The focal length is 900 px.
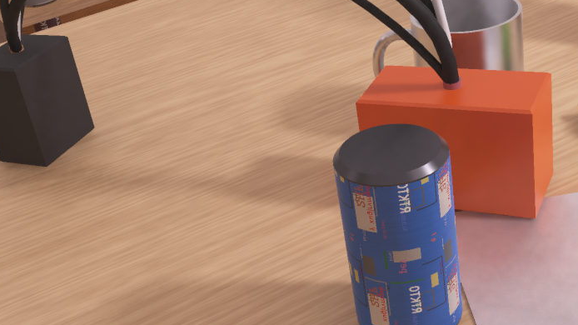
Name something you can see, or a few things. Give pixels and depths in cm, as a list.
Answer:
- can (400, 232): 49.8 cm

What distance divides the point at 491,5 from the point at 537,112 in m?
0.18

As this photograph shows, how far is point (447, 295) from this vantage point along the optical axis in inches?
20.90

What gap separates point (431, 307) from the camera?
527mm

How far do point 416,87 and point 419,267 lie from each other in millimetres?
180

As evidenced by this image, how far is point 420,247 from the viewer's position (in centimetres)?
50.4

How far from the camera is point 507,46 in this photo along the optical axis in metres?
0.70

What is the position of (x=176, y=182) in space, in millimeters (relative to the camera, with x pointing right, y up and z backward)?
(-95, -17, -765)

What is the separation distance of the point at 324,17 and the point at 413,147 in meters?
0.56

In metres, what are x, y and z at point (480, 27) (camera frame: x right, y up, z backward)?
(0.165, 0.117, -0.776)

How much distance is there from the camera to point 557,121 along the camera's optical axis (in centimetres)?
75.1

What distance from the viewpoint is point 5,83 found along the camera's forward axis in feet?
2.58

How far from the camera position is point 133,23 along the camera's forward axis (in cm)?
113.0

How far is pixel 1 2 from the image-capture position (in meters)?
0.75
